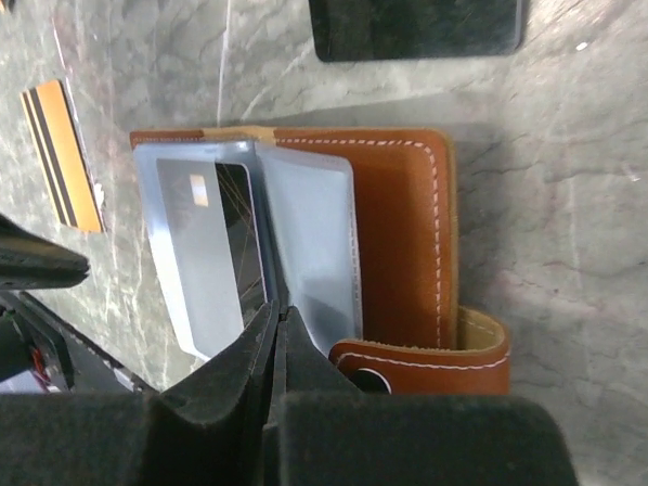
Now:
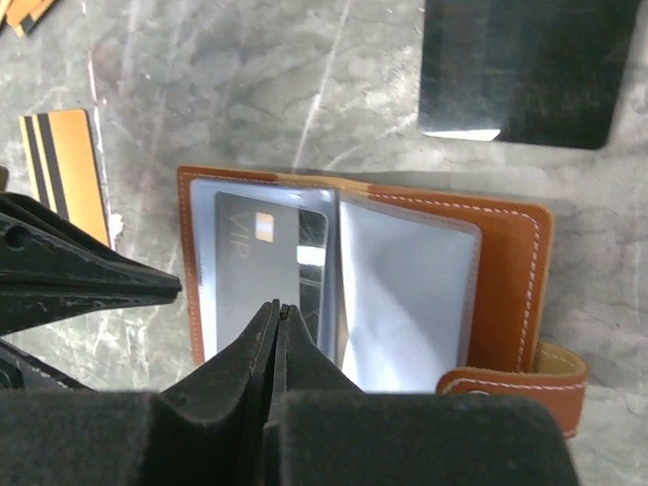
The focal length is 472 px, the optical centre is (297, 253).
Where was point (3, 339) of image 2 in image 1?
[48, 306]
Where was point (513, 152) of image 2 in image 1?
[415, 71]
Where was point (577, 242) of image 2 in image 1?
[499, 183]
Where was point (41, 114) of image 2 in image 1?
[32, 89]
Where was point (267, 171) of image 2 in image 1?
[195, 128]
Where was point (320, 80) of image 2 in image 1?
[225, 14]
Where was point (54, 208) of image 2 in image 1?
[55, 182]
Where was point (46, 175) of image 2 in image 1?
[45, 149]
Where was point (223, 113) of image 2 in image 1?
[155, 66]
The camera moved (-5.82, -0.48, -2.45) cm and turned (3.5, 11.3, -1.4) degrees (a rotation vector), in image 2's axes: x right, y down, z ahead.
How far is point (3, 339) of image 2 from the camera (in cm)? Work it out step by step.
In image 1: (48, 306)
Lens distortion: small
Corrected for the turn = (48, 306) rotated by (-3.5, -11.3, 1.4) degrees = (-92, 337)
Parallax in x = -92 − 3 = -95 px
Pixels from centre = -92 − 297 = -389 px
Depth = (focal length × move right − pixels from centre × move ahead) ÷ parallax = (472 × (-5.82) − (-389) × (-2.45)) ÷ (-95) = (-2747.04 − 953.05) ÷ (-95) = -3700.09 ÷ (-95) = 38.9 cm
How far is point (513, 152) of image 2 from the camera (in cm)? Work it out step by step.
In image 1: (415, 71)
Lens distortion: small
Corrected for the turn = (415, 71) rotated by (-3.5, -11.3, 1.4) degrees = (322, 110)
Parallax in x = 322 − 513 = -191 px
Pixels from centre = 322 − 297 = 25 px
Depth = (focal length × move right − pixels from centre × move ahead) ÷ parallax = (472 × (-5.82) − 25 × (-2.45)) ÷ (-191) = (-2747.04 − (-61.25)) ÷ (-191) = -2685.79 ÷ (-191) = 14.1 cm
